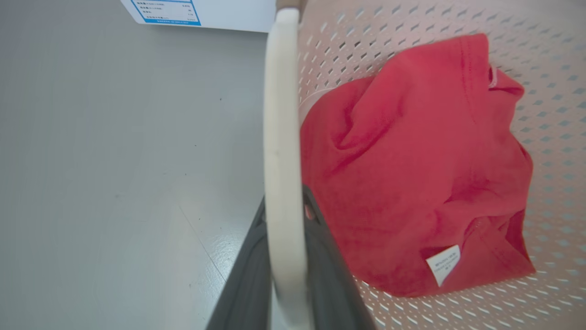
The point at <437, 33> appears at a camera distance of 0.151m.
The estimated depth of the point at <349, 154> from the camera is 0.151m.
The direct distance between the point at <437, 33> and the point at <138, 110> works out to 0.252m.
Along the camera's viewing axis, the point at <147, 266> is 0.195m out.
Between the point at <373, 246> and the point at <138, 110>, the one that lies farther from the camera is the point at <138, 110>.
